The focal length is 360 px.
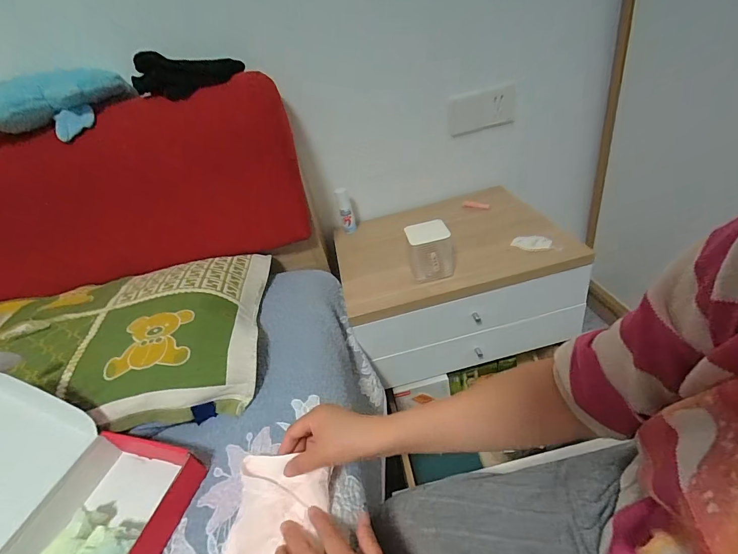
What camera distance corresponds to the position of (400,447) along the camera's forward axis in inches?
14.78

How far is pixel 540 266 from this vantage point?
673 millimetres

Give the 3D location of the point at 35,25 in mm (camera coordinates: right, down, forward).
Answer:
(-535, -402, 570)

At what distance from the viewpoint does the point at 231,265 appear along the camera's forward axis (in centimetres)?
71.1

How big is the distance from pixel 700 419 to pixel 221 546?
43.8 centimetres

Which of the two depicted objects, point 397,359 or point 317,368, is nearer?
point 317,368

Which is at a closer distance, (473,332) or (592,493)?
(592,493)

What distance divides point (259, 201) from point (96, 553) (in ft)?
2.241

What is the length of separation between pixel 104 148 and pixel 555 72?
41.05 inches

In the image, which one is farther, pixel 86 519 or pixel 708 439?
pixel 86 519

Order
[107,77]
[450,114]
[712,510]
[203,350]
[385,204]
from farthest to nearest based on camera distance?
[385,204] → [450,114] → [107,77] → [203,350] → [712,510]

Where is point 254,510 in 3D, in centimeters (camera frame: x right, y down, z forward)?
(-12.4, 25.1, 38.3)

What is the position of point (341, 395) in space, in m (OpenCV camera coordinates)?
(-0.042, 0.175, 0.528)

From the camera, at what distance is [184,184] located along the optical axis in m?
0.782

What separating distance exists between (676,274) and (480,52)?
0.689 m

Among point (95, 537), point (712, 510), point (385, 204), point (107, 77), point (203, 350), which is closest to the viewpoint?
point (712, 510)

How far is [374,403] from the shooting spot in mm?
668

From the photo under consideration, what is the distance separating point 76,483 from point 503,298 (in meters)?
0.715

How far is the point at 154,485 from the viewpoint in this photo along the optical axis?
44.5 centimetres

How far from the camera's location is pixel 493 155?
1019mm

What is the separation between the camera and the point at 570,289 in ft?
2.306

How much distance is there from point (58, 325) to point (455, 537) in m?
0.645

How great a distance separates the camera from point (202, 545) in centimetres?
37.9
